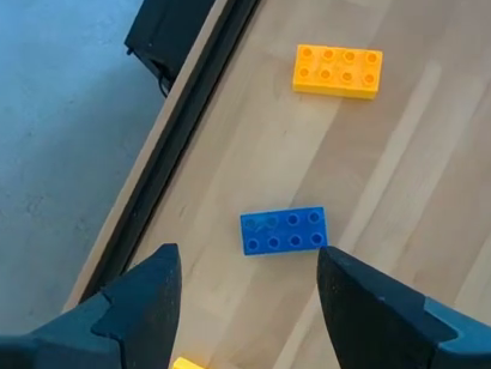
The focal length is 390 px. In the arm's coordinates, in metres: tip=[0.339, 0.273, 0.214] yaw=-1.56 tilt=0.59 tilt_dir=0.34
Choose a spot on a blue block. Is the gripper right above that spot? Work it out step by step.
Blue block: pixel (284, 230)
Going straight down, the gripper lands at: (285, 272)
Offset right in the image ≈ 0.001 m
Offset up in the image ≈ 0.031 m
Image right, in the arm's axes = (cos(yaw), sin(yaw)) = (cos(-1.56), sin(-1.56)) = (0.011, -1.000)
Image up, in the arm's axes = (-sin(yaw), cos(yaw)) = (1.000, 0.011)
Move = offset right * image right + offset up * image up = 0.001 * (0.011, -1.000) + 0.031 * (1.000, 0.011) = (0.031, -0.001) m
Goal = tip + move = (0.339, 0.273) + (0.031, -0.001) = (0.370, 0.272) m
Distance to move = sqrt(0.031^2 + (-0.001)^2) = 0.031 m
Lined up (within 0.02 m)? 0.031 >= 0.02, so no
